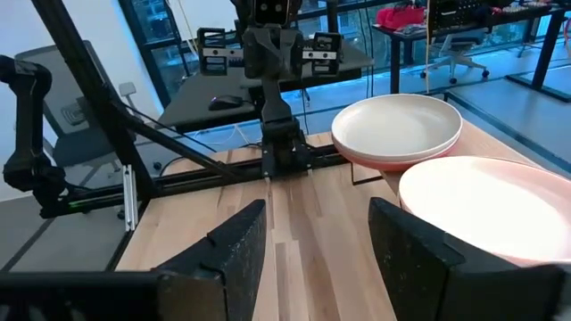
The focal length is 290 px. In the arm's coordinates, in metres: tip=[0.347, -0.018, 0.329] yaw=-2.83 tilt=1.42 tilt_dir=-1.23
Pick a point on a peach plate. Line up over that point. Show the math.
Peach plate: pixel (399, 127)
Spot straight below the gripper: below the picture
Offset right in the picture ≈ 0.150 m
Offset up in the picture ≈ 0.370 m
Picture right, in the arm's axes = (cos(yaw), sin(yaw)) = (cos(-2.83), sin(-2.83)) = (-0.952, -0.307)
Picture up, in the arm's axes = (-sin(yaw), cos(yaw)) = (0.307, -0.952)
Move = offset right × picture right + offset up × picture up = 0.150 × (-0.952, -0.307) + 0.370 × (0.307, -0.952) = (-0.029, -0.398) m
New position = tip + move = (0.347, -0.018) + (-0.029, -0.398) = (0.318, -0.416) m
Length of the move = √((-0.029)² + (-0.398)²) = 0.399 m
Lined up before the move (within 0.02 m)? 0.399 ≥ 0.02, so no
